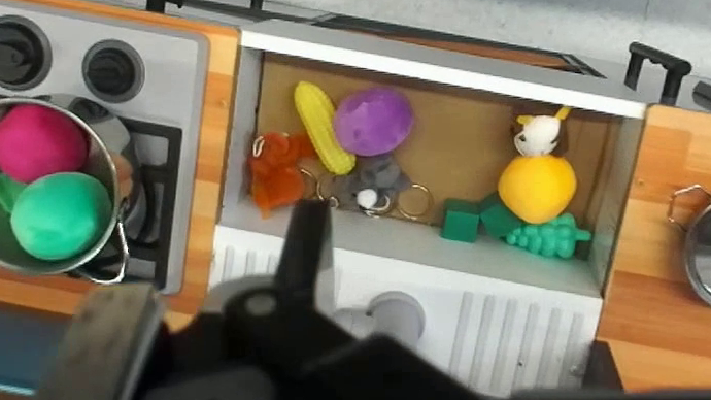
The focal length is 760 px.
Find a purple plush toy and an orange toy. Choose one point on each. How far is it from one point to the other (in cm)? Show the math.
Purple plush toy: at (374, 111), depth: about 62.9 cm
Orange toy: at (278, 153), depth: about 65.8 cm
Offset across the image: about 9.2 cm
Depth offset = 65.8 - 62.9 = 2.9 cm
Total distance = sqrt(offset across the image^2 + depth offset^2) = sqrt(9.2^2 + 2.9^2) = 9.6 cm
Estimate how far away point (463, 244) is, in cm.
66.0
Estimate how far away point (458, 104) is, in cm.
67.9
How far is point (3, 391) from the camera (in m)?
0.502
